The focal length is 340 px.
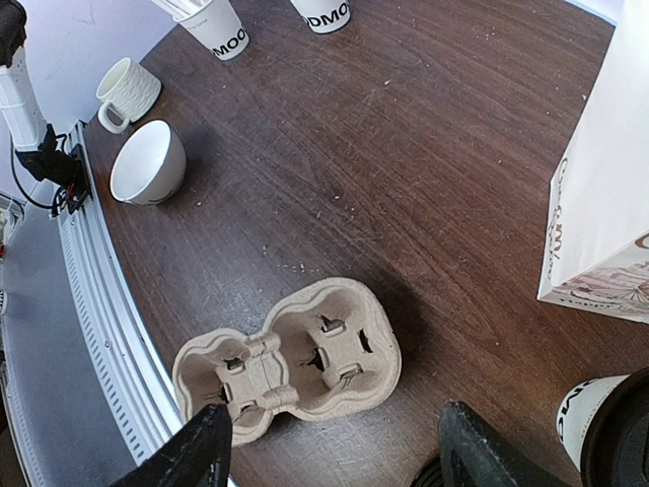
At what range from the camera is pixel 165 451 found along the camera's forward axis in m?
0.063

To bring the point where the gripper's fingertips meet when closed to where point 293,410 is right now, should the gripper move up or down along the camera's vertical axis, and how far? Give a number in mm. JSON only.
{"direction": "down", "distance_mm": 76}

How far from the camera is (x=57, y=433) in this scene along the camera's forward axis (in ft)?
1.275

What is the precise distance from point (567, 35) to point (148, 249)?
60.6cm

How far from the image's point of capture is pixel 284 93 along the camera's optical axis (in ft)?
1.353

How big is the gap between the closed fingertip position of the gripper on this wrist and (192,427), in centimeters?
4.1

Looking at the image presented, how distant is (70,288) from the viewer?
46.6cm

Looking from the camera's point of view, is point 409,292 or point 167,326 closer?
point 409,292

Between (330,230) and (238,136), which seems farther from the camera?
(238,136)

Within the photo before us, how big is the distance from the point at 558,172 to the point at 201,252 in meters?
0.370

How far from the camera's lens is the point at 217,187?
15.79 inches

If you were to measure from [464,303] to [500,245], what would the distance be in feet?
0.194

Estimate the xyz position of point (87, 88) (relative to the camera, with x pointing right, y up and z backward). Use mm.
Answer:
(-588, 370, -637)

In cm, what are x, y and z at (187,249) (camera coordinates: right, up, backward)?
(-17.0, -1.0, -38.9)

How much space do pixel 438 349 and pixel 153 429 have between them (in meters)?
0.332

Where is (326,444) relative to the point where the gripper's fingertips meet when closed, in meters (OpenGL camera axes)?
(-0.005, -0.124, -0.175)

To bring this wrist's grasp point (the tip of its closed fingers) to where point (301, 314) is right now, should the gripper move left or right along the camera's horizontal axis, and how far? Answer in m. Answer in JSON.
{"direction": "left", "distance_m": 0.024}

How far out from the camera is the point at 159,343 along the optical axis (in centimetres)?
36.3

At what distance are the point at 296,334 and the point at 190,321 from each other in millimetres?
142

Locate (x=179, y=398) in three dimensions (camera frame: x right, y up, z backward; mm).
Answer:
(-140, -147, -279)

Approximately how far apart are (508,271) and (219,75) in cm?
48.5

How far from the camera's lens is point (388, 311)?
11.27 inches

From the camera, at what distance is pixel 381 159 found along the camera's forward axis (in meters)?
0.333

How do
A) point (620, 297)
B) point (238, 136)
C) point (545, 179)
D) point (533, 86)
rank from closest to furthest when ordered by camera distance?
point (620, 297), point (545, 179), point (533, 86), point (238, 136)

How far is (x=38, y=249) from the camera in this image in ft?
1.842

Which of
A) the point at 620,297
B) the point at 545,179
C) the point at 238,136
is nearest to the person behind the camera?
the point at 620,297
